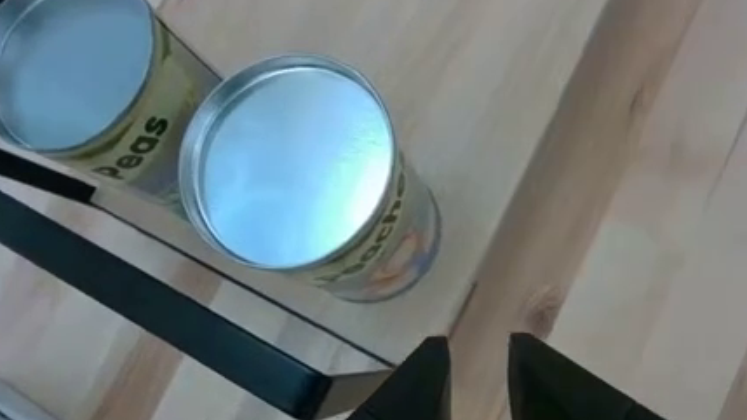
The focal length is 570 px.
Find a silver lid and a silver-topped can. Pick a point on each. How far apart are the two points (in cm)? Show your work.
Silver lid: at (286, 159), depth ≈ 17.1 cm
Silver-topped can: at (93, 84), depth ≈ 18.6 cm
Gap in the image plane ≈ 7.4 cm
Depth gap = 18.6 − 17.1 = 1.5 cm
Total distance = √(gap in the image plane² + depth gap²) = √(7.4² + 1.5²) = 7.6 cm
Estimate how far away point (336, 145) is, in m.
0.168
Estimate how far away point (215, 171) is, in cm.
17.4
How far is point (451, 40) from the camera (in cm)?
27.3
